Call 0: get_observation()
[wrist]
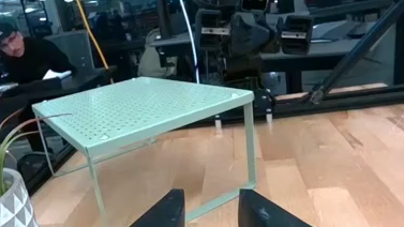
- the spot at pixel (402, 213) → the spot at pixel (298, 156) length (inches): 8
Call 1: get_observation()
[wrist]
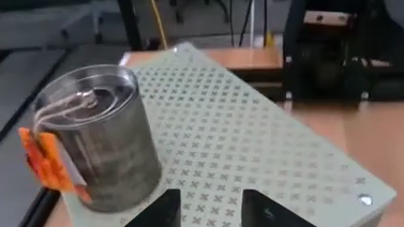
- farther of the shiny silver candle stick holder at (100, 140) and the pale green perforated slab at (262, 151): pale green perforated slab
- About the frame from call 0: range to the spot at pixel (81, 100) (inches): 22
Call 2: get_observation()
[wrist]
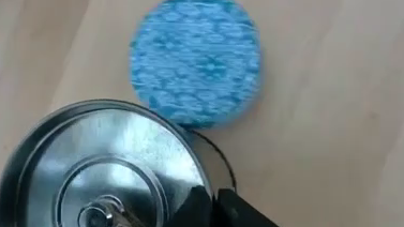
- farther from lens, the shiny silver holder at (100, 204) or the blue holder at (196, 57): blue holder
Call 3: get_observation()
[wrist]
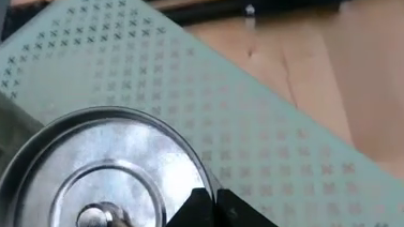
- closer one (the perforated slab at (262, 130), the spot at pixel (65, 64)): perforated slab at (262, 130)
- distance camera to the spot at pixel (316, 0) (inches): 16
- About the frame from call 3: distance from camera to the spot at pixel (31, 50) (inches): 11
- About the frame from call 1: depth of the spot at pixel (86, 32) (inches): 119
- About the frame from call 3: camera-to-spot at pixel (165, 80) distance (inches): 9
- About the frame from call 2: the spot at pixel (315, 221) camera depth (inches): 7
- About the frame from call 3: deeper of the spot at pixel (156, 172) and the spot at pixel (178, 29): spot at pixel (178, 29)
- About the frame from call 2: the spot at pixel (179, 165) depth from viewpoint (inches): 5
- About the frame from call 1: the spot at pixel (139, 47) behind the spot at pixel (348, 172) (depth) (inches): 83
